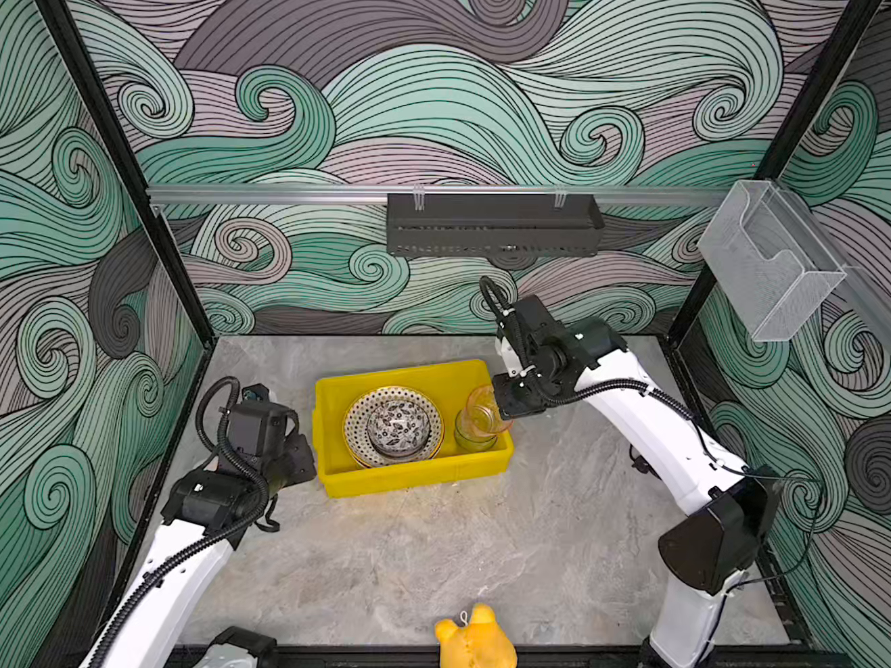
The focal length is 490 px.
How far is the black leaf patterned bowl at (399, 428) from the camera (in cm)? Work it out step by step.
Real size: about 10.9 cm
Edges: (399, 399), (399, 456)
Size in the image = 456 - 399 = 57 px
Distance from the camera = focal length * real size / size in the image = 490 * 10.9 / 57 = 93.7 cm
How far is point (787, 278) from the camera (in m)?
0.760
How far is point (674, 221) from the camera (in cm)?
104.0
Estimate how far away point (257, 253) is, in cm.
110.2
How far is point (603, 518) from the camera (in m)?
0.930
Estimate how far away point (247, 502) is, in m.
0.505
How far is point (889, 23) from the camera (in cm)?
71.3
